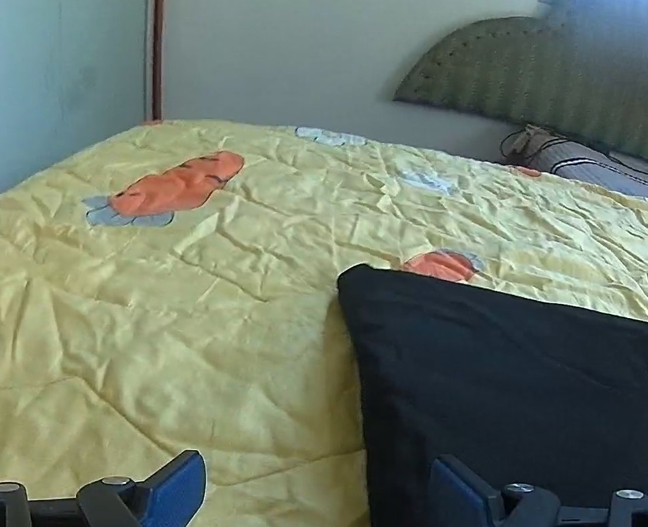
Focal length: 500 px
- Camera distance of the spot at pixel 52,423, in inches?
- 8.1 inches
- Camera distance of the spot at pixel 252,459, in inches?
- 8.1 inches
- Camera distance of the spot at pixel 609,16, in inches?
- 46.8 inches
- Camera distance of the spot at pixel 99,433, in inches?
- 8.1 inches
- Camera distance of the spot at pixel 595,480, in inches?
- 7.1 inches
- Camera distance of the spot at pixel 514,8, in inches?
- 50.0 inches
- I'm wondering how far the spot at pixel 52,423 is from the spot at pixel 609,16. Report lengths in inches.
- 63.3 inches
